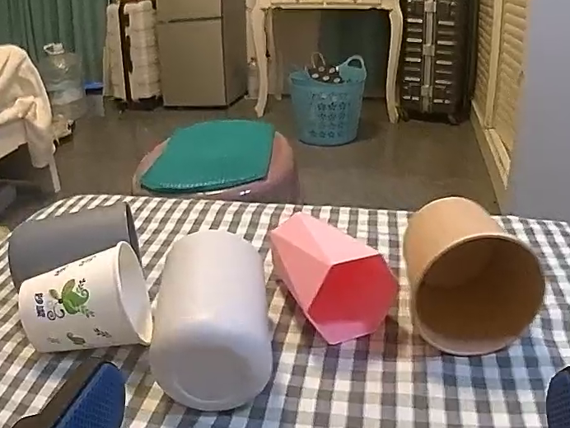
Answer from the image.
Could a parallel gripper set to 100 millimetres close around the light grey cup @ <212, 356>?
yes
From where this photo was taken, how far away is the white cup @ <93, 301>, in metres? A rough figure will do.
0.29 metres
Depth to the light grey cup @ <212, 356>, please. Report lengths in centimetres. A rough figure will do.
25 centimetres
